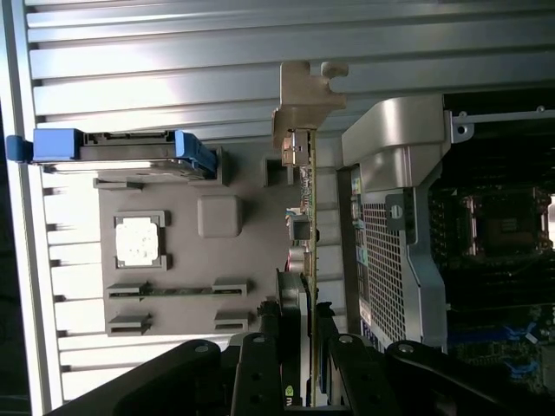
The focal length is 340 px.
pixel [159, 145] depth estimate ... 0.22 meters
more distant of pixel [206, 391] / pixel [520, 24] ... pixel [520, 24]
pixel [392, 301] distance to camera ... 0.26 meters
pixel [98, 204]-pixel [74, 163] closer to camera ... pixel [74, 163]
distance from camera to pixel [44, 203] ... 0.38 meters
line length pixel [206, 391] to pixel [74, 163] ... 0.19 meters
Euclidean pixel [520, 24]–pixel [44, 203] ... 0.57 meters
